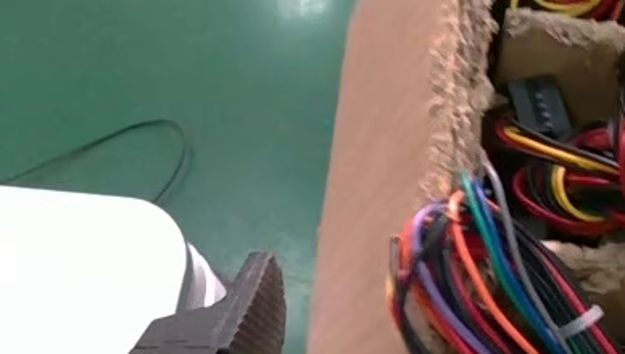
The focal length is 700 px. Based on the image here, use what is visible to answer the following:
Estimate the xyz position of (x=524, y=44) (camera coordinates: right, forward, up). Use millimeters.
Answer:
(65, 211, 41)

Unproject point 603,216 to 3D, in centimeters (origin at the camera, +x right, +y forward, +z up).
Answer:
(7.8, 17.9, -1.0)

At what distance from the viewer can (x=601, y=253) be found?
0.175 m

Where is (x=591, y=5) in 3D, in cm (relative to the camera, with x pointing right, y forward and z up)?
(9.3, 22.7, 5.8)

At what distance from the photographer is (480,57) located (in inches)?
7.50

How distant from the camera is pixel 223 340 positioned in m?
0.120

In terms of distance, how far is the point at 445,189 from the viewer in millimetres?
160

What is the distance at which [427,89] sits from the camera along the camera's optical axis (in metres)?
0.177

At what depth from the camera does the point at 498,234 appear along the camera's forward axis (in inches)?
5.87

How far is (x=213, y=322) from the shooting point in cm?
12.6

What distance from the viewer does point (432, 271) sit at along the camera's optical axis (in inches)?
5.90

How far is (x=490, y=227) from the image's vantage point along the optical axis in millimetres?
147
